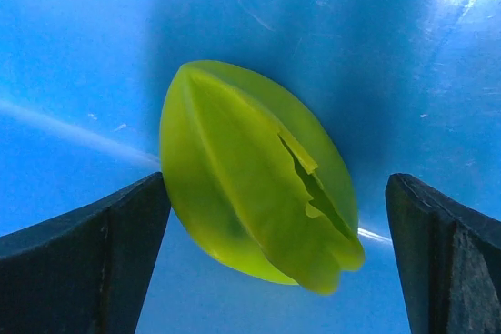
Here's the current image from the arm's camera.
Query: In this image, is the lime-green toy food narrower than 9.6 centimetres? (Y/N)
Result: Y.
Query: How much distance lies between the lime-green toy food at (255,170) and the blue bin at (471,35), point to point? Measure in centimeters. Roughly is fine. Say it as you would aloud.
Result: Nine centimetres.
